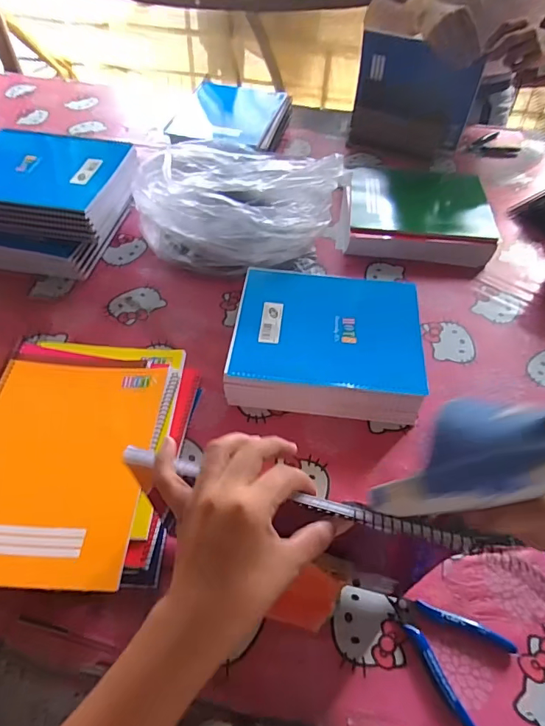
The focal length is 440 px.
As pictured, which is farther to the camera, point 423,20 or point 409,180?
point 409,180

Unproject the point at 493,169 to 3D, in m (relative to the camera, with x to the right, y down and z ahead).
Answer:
(0.496, -0.433, 0.992)

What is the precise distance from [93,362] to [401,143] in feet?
2.841

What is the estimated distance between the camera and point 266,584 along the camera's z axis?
260 millimetres

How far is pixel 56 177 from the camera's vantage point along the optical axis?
714mm

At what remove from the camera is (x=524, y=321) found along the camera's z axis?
69.9 centimetres

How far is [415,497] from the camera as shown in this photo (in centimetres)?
25.6

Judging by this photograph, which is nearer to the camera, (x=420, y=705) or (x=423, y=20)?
(x=420, y=705)

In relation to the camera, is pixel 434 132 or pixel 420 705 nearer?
pixel 420 705

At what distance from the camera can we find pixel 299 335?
599mm

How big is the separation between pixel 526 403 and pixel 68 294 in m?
0.710

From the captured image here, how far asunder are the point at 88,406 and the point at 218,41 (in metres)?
1.829

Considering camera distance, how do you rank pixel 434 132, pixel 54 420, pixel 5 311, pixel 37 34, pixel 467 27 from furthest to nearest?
pixel 37 34
pixel 434 132
pixel 467 27
pixel 5 311
pixel 54 420

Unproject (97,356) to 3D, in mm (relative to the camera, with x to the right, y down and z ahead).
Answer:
(-232, -8, 587)

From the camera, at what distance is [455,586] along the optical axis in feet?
1.522

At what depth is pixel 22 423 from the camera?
0.502 metres

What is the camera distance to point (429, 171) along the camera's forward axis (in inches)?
40.81

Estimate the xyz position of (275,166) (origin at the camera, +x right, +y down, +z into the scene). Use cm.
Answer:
(0.6, -34.7, 78.0)

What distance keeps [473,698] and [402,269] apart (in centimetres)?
59.5

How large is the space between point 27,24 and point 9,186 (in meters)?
1.411

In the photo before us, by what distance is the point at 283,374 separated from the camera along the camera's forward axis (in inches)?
22.20

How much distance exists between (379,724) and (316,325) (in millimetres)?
433

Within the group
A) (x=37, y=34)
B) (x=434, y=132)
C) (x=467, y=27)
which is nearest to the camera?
(x=467, y=27)
